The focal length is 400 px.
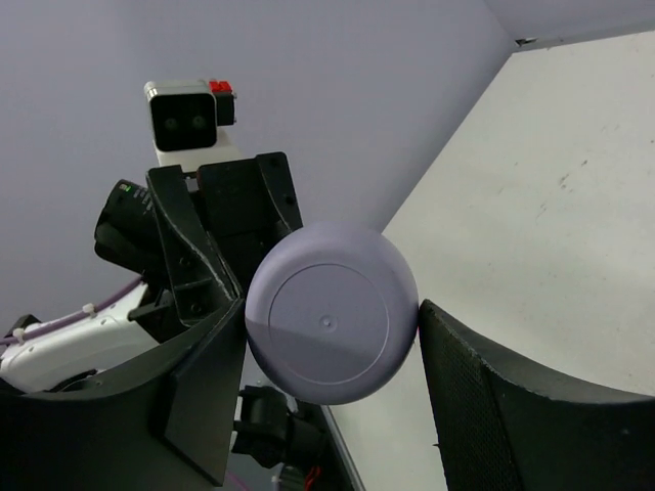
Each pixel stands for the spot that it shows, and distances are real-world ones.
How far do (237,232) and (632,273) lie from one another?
37.6 cm

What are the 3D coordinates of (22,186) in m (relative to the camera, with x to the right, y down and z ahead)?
(-0.489, -0.102, 0.620)

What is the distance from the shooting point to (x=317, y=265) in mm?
123

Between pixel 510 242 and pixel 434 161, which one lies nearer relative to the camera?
pixel 510 242

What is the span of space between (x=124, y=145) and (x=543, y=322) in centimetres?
65.4

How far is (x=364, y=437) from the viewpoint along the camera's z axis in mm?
554

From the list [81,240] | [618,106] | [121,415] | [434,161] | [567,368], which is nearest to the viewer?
[121,415]

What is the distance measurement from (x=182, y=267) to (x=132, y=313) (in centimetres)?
18.4

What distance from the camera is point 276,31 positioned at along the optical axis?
66.1cm

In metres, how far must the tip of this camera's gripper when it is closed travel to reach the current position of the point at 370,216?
0.687

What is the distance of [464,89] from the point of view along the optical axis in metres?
0.798

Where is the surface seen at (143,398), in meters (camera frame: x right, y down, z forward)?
(-0.033, 0.025, 0.068)

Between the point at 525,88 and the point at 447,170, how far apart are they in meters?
0.181

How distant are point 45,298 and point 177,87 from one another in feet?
2.003

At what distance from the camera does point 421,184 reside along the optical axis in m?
0.772

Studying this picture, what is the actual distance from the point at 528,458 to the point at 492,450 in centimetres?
1.5

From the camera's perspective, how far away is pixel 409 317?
0.127 m

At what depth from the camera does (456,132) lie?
766 mm

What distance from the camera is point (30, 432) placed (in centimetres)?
4.7

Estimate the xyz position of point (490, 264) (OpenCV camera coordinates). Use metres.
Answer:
(0.206, 0.017, 0.534)

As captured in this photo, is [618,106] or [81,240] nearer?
[618,106]

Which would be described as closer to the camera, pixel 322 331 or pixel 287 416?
pixel 322 331

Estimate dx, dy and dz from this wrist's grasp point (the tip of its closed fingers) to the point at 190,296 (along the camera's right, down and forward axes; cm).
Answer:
(-8.2, 0.8, 8.3)

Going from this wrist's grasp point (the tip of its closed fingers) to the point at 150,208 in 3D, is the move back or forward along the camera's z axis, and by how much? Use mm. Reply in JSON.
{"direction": "forward", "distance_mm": 133}

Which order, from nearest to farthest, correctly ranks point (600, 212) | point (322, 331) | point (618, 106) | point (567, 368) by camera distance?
point (322, 331)
point (567, 368)
point (600, 212)
point (618, 106)

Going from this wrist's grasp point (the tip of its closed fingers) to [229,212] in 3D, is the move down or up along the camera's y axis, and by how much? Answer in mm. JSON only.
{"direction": "up", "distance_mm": 43}

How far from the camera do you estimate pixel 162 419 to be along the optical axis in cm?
7.4
